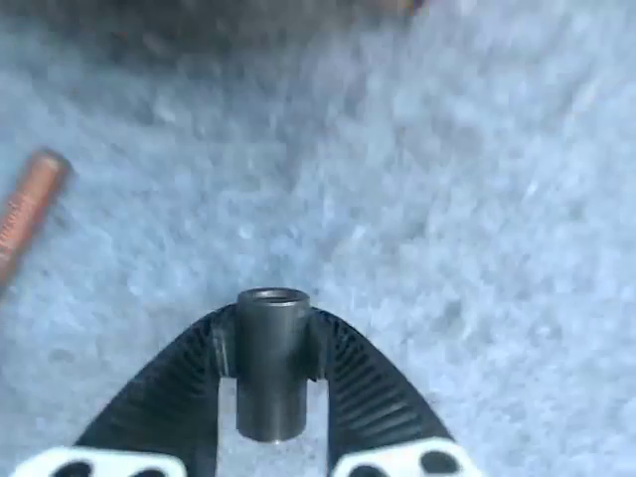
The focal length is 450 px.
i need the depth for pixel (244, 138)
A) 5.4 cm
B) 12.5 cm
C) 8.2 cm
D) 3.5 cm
B
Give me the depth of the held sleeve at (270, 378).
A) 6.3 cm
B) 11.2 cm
B
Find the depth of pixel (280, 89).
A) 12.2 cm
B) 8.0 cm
A
